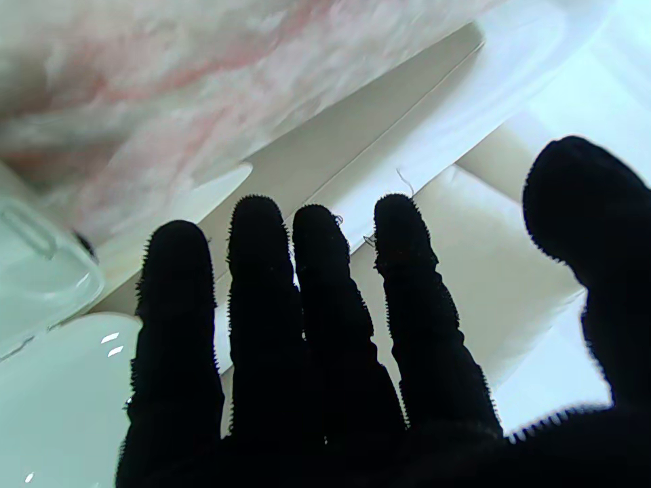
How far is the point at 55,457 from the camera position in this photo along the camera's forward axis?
306mm

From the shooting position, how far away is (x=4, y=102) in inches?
8.22

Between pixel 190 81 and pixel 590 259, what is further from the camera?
pixel 190 81

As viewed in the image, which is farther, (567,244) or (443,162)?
(443,162)

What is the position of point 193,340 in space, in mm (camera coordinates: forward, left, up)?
(92, 32, -23)

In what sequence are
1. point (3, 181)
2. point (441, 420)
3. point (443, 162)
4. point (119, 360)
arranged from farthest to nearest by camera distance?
point (443, 162) → point (119, 360) → point (3, 181) → point (441, 420)

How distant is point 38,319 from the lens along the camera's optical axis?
296 millimetres

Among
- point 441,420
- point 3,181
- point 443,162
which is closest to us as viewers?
point 441,420

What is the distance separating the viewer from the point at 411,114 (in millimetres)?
478

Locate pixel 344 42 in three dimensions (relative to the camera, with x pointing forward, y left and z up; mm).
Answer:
(356, -19, 195)

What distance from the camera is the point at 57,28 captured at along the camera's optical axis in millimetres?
194

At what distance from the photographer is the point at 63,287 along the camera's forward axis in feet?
0.963

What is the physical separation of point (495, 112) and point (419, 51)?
131 millimetres

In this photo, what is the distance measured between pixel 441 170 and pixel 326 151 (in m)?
0.149

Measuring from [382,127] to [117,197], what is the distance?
1.010 feet

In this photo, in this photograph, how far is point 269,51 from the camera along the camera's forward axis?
305mm

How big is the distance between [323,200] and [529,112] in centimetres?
32.3

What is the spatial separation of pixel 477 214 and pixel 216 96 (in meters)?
0.306

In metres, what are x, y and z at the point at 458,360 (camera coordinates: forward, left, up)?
(0.095, -0.035, -0.030)

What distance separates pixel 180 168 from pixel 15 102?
158mm

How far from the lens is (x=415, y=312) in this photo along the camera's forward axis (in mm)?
102

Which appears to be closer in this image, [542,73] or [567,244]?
[567,244]

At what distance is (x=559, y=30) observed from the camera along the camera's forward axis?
1.782 feet
